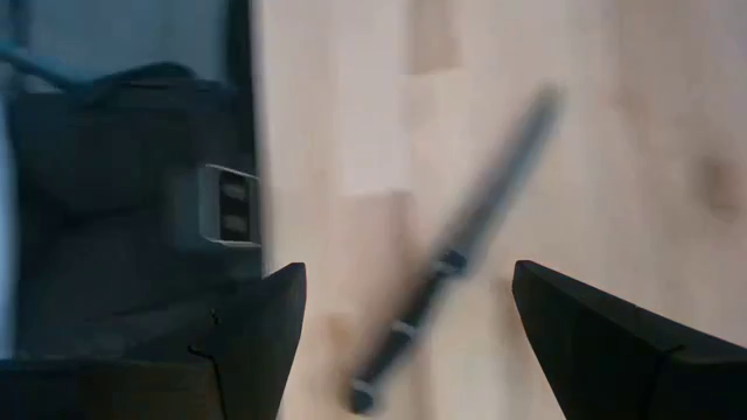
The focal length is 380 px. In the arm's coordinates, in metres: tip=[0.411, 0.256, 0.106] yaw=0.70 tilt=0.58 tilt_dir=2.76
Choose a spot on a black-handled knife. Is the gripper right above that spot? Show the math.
Black-handled knife: at (455, 258)
Going straight down, the gripper lands at: (456, 270)
Error right in the image: about 0.000 m
Error up in the image: about 0.006 m
Image right, in the arm's axes = (cos(yaw), sin(yaw)) = (cos(0.70), sin(0.70)) = (0.765, 0.644)
Image up, in the arm's axes = (-sin(yaw), cos(yaw)) = (-0.644, 0.765)
Move = error right * image right + error up * image up = 0.000 * (0.765, 0.644) + 0.006 * (-0.644, 0.765) = (-0.004, 0.005) m
Goal = tip + move = (0.411, 0.256) + (-0.004, 0.005) = (0.407, 0.261) m
Distance to move = sqrt((-0.004)^2 + 0.005^2) = 0.006 m
Lined up (within 0.02 m)? 0.006 < 0.02, so yes
